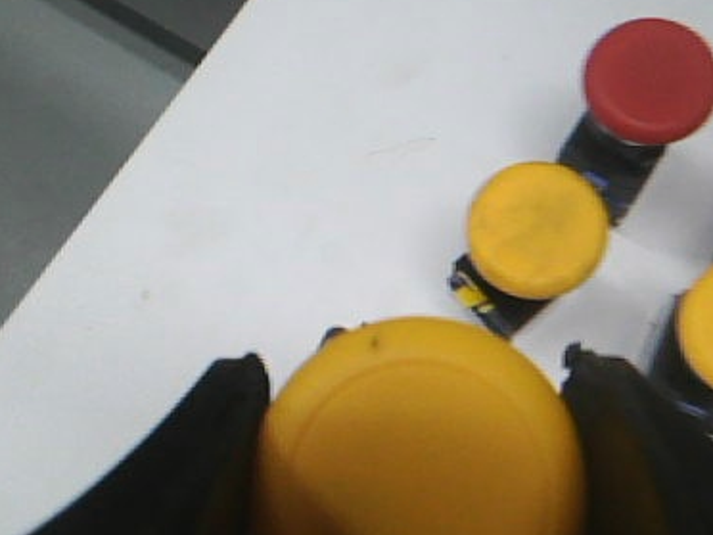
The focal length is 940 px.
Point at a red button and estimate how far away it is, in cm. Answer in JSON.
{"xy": [650, 73], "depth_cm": 25.9}
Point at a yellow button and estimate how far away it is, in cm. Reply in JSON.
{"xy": [420, 486], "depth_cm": 10.3}
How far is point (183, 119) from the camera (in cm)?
34.1
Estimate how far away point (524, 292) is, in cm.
24.4
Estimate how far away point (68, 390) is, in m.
0.31
